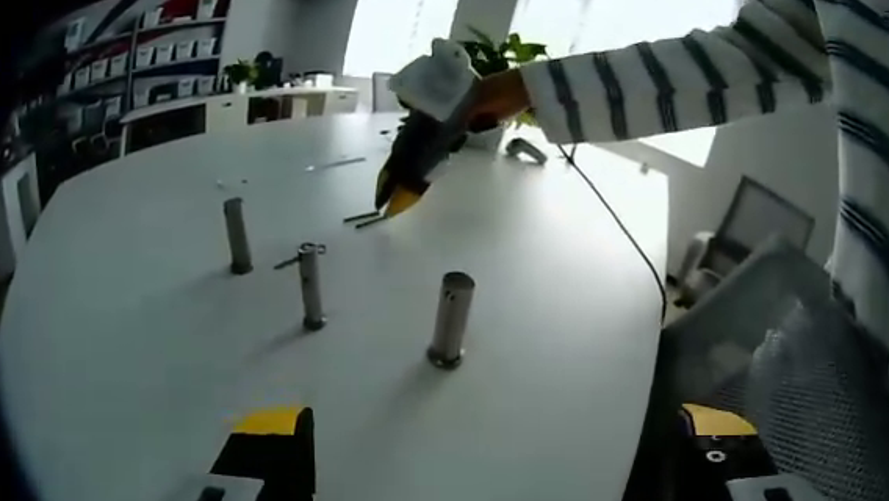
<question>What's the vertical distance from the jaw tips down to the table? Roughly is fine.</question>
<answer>Approximately 7 cm.</answer>
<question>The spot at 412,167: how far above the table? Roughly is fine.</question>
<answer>Approximately 8 cm.</answer>
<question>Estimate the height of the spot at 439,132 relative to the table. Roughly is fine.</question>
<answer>Approximately 12 cm.</answer>
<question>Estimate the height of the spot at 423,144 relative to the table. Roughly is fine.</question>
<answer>Approximately 10 cm.</answer>
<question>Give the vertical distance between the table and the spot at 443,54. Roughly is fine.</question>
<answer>Approximately 20 cm.</answer>
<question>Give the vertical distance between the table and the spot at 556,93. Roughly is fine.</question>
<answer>Approximately 19 cm.</answer>
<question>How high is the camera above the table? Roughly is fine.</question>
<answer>Approximately 17 cm.</answer>
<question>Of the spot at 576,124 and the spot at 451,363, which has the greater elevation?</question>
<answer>The spot at 576,124.</answer>
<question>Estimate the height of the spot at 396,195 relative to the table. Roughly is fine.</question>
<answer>Approximately 4 cm.</answer>
